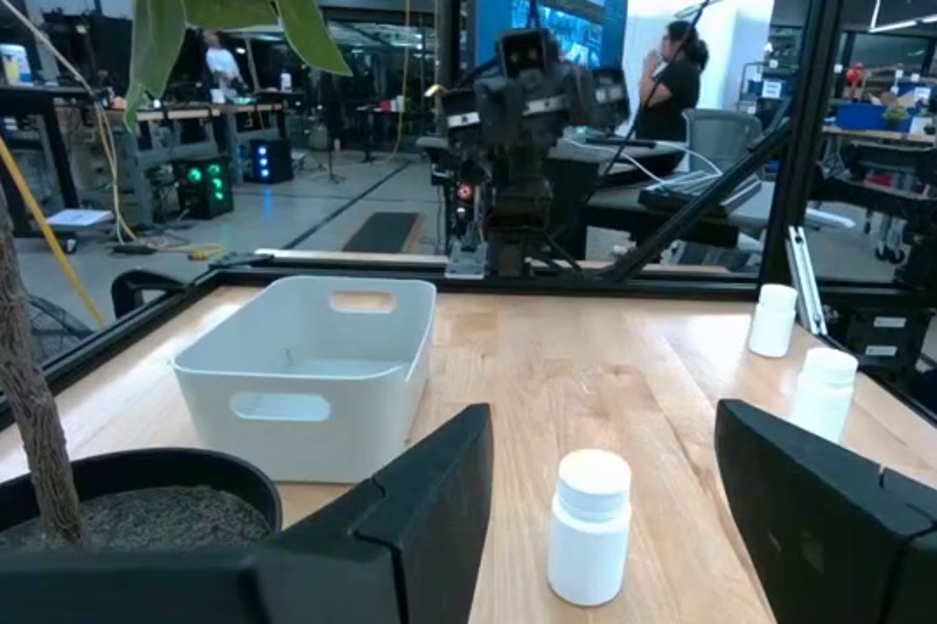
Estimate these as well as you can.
If I pad the canvas so the plant pot at column 117, row 472 ends up centred, which side needs no padding, left or right?
Right.

Which half of the picture (left or right) would you mask so that the part of the plant pot at column 117, row 472 disappears?
Left.

